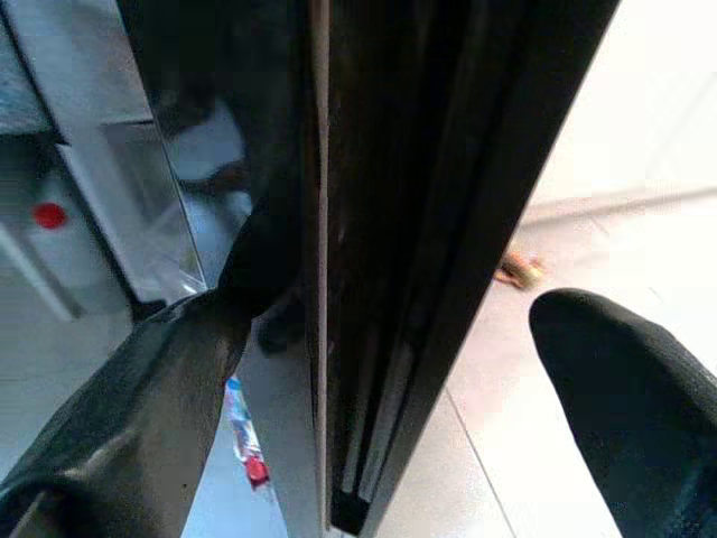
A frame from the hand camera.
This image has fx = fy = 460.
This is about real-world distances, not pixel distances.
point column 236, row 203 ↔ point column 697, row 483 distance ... 8.3 cm
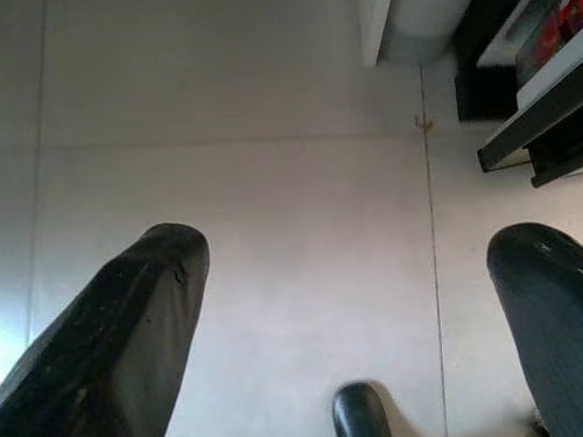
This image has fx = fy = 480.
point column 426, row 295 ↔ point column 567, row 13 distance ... 37.5 cm
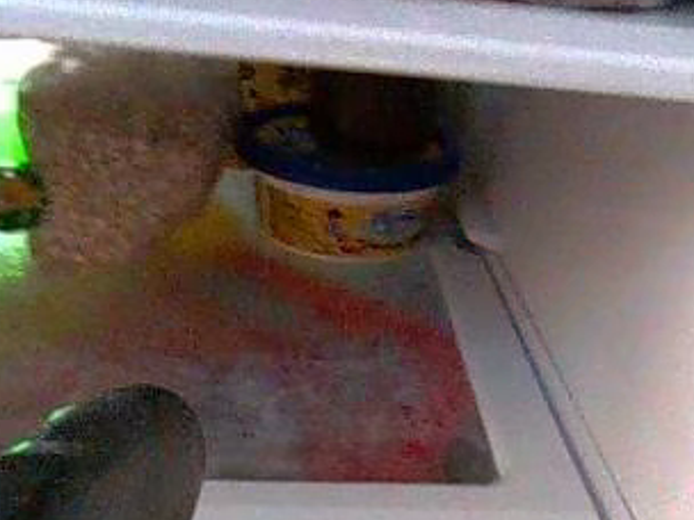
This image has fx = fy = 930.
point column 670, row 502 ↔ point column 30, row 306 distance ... 27.1 cm
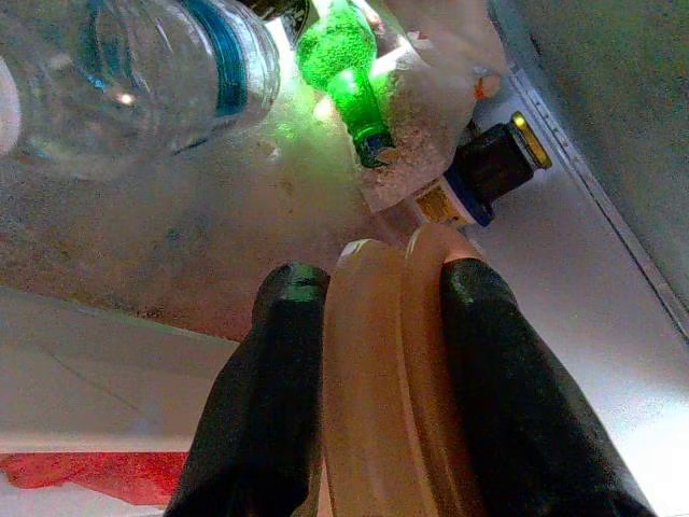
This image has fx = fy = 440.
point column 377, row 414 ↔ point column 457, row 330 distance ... 2.0 cm
